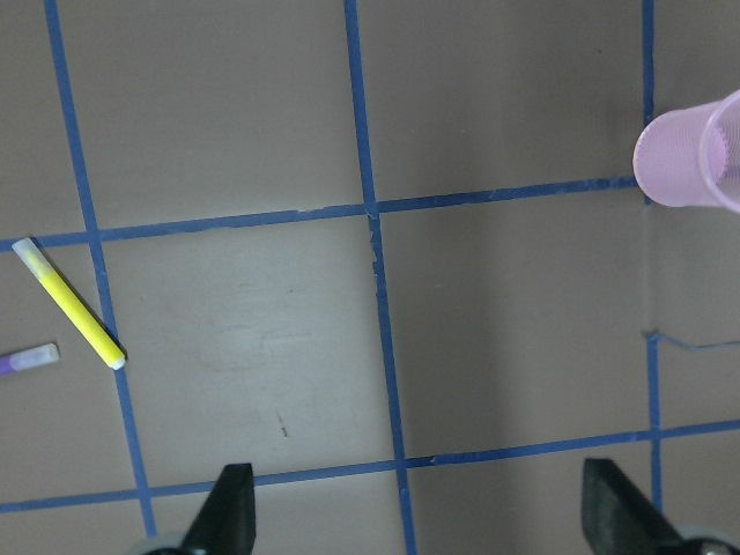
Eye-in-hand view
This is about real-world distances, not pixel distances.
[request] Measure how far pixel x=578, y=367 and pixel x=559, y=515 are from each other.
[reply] 5.9 inches
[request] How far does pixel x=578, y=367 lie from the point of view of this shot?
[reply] 19.4 inches
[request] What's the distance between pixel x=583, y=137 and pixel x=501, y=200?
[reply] 3.4 inches
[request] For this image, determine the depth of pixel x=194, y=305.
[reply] 18.6 inches
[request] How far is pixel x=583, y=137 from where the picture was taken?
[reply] 18.0 inches
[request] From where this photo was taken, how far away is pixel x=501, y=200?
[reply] 18.3 inches
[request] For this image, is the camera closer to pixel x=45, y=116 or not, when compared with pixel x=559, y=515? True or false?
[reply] true
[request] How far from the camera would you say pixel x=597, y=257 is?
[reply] 18.7 inches
